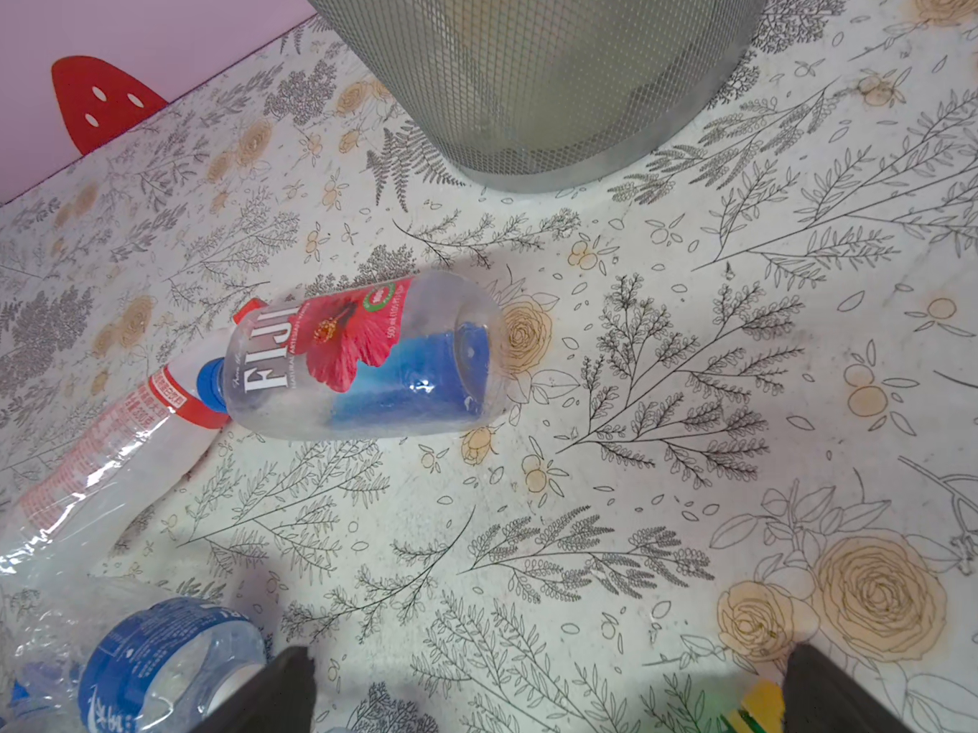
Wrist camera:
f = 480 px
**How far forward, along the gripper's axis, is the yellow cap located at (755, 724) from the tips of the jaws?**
31 mm.

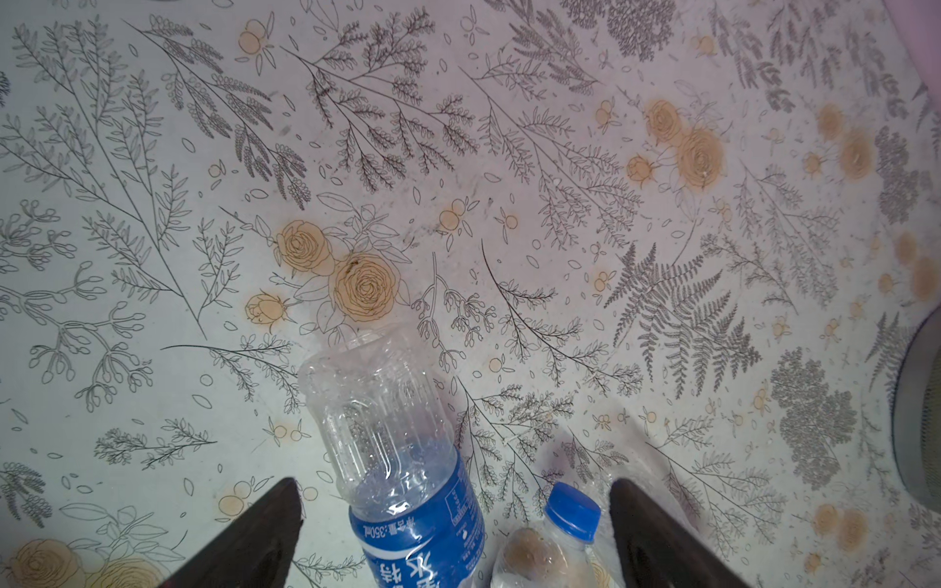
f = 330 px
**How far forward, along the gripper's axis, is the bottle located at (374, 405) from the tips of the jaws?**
93 mm.

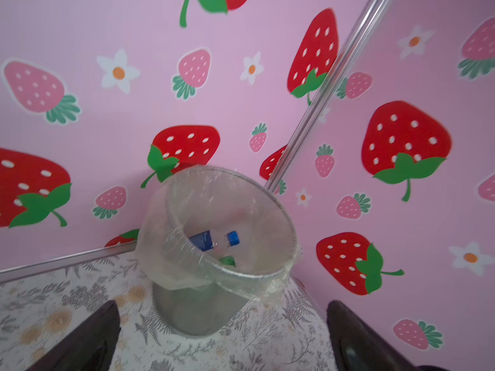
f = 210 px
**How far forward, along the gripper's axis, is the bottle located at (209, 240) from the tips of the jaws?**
287 mm.

